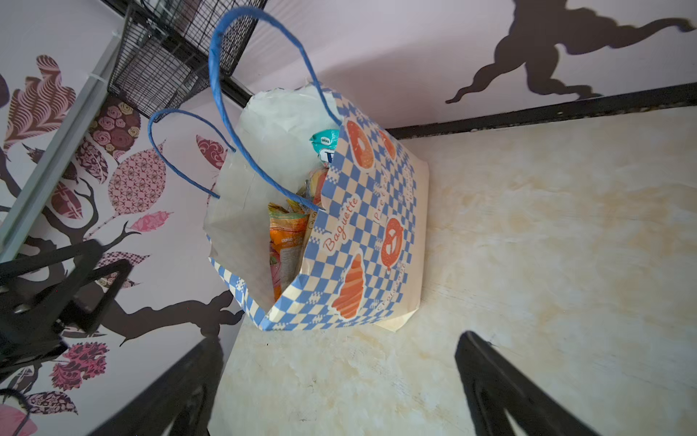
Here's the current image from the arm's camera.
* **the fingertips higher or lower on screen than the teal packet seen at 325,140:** lower
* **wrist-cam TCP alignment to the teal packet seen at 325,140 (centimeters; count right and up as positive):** [-2.4, +1.3]
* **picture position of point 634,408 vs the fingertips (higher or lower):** lower
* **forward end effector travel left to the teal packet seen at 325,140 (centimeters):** 30.0
